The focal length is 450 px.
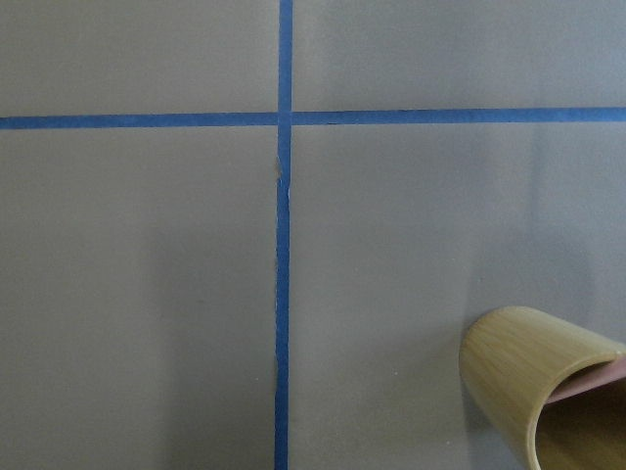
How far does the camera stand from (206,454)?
1.120 ft

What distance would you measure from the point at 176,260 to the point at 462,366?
223 millimetres

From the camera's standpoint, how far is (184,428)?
1.124 ft

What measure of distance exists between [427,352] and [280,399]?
115mm

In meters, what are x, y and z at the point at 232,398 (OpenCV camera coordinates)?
(-0.062, 0.124, 0.340)

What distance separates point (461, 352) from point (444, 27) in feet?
0.78

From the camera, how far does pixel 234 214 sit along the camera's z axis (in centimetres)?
34.1

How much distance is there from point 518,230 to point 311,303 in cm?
16.0

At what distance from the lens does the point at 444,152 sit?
1.088 feet

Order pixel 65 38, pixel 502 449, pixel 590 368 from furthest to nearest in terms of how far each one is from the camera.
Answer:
pixel 65 38
pixel 502 449
pixel 590 368

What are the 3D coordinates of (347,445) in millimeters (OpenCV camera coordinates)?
(25, 156, 335)

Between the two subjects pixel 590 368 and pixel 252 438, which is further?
pixel 252 438

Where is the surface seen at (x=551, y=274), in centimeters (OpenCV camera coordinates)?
(17.1, 3.0, 32.6)

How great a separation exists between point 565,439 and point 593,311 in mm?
96

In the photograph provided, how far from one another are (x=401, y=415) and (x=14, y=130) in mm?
368

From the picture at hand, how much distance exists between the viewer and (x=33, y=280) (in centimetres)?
35.1

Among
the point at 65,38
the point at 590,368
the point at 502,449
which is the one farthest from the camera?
the point at 65,38

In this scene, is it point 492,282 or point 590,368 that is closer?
point 590,368

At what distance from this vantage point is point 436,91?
1.091 ft

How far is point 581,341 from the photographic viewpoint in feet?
0.73

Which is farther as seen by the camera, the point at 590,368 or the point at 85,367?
the point at 85,367

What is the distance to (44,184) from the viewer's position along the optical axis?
1.151 feet

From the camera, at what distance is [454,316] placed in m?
0.33
